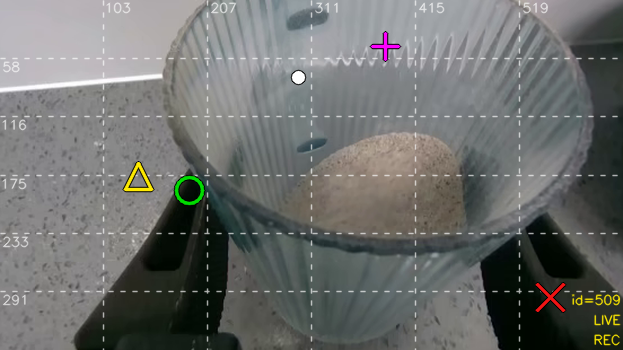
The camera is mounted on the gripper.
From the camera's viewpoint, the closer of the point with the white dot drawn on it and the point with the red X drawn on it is the point with the red X drawn on it.
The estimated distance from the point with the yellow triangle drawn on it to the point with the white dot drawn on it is 156 mm.
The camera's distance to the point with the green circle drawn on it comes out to 97 mm.
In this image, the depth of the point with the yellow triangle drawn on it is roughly 238 mm.
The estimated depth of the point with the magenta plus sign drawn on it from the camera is 126 mm.
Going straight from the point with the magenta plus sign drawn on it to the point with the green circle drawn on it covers 81 mm.
